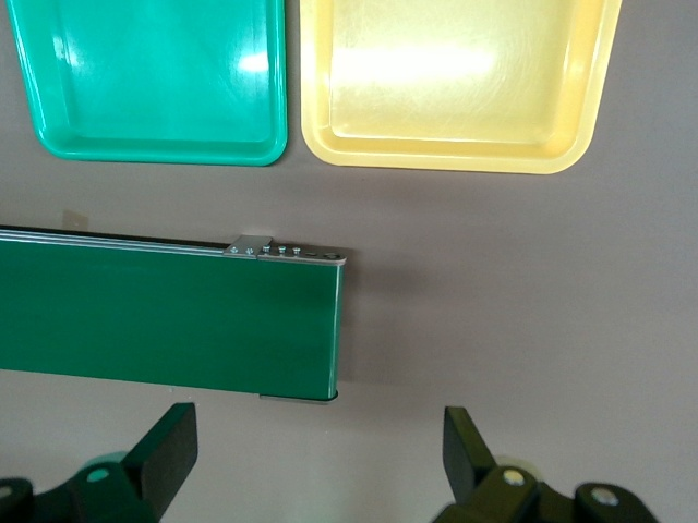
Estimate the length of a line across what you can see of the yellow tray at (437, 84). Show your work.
Real size ≈ 26.5 cm
Edges: (302, 87), (602, 87)
Size in pixels = 602 − 302 = 300 px
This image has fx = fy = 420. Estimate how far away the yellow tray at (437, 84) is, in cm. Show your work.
Distance = focal length × real size ÷ size in pixels = 420 × 26.5 ÷ 300 = 37.1 cm
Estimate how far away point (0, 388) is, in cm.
54.8
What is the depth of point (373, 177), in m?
0.43
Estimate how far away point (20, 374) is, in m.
0.54
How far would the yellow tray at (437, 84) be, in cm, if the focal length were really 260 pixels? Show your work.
Distance = focal length × real size ÷ size in pixels = 260 × 26.5 ÷ 300 = 23.0 cm
